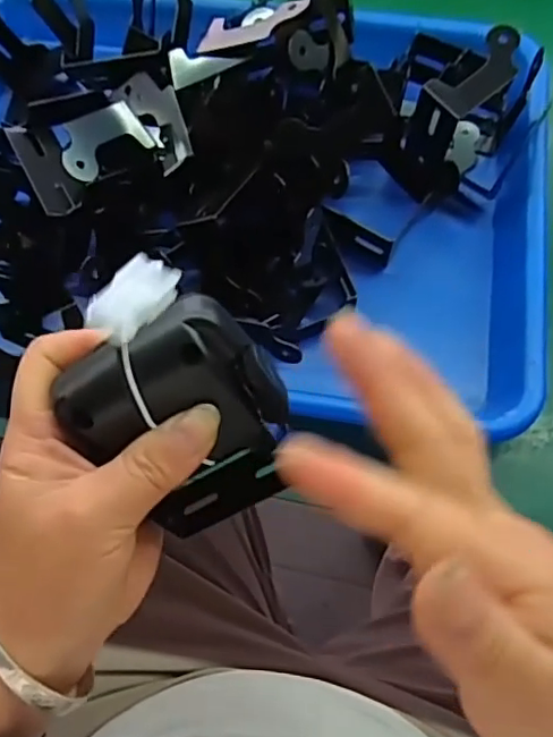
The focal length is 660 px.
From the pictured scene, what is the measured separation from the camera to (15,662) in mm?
219

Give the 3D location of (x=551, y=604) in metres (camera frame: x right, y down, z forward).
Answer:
(0.073, 0.064, 0.175)

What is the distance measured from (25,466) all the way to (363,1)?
0.622m

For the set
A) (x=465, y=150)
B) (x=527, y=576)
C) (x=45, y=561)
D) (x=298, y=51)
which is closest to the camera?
(x=527, y=576)

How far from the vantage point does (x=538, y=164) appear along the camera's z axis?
36.9 cm

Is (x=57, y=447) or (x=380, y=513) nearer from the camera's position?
(x=380, y=513)

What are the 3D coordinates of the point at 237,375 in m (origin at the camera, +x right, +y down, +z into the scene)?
(-0.014, 0.003, 0.225)

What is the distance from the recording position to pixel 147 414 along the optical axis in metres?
0.223

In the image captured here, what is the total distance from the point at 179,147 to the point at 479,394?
0.192 m

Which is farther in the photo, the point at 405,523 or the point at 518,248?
the point at 518,248

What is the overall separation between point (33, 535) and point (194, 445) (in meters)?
0.063

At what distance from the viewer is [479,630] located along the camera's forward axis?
161 mm

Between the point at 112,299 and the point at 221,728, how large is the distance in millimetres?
317

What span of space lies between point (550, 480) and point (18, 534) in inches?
9.91

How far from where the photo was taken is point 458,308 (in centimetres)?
36.4

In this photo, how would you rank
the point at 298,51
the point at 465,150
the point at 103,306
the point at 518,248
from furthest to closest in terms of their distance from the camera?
the point at 465,150, the point at 518,248, the point at 298,51, the point at 103,306

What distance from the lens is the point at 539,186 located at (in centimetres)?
36.4

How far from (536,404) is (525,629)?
0.162 meters

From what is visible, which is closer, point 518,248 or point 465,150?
point 518,248

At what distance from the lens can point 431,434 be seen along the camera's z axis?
20.5 centimetres

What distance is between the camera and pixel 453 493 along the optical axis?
20.0cm

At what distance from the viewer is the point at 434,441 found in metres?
0.206

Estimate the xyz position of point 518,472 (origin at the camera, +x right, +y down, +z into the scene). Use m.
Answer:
(0.120, 0.053, 0.333)
